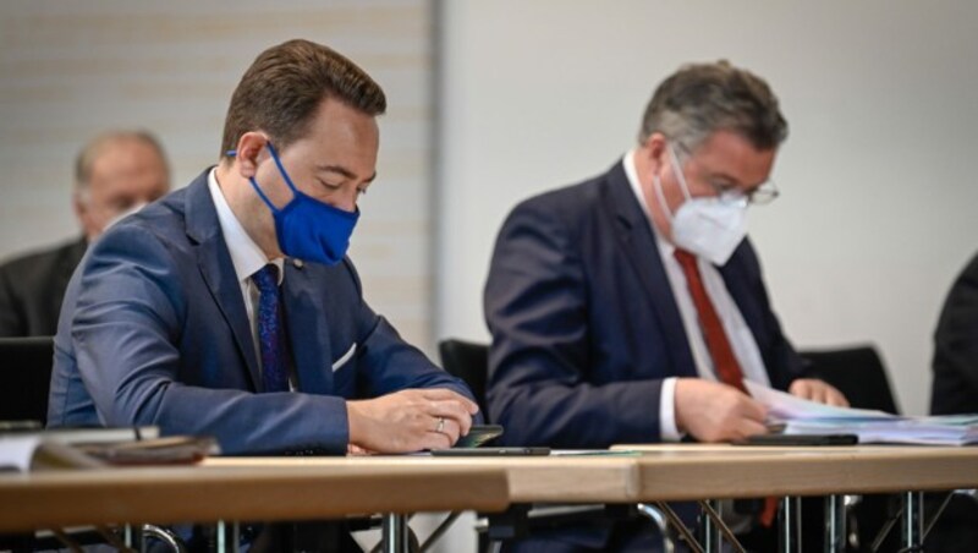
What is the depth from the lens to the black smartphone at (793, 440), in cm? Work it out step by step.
Edges: (745, 440), (858, 440)
Real size across the view ~ 17.8 cm
Size in pixels = 858 - 745 = 113 px
Focal length ~ 3160 px
Depth = focal length * real size / size in pixels = 3160 * 17.8 / 113 = 497.8 cm
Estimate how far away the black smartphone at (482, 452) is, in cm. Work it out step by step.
Edges: (429, 452), (550, 451)
Real size across the view ~ 14.8 cm
Size in pixels = sqrt((550 - 429)**2 + (452 - 451)**2) = 121 px
Depth = focal length * real size / size in pixels = 3160 * 14.8 / 121 = 386.5 cm
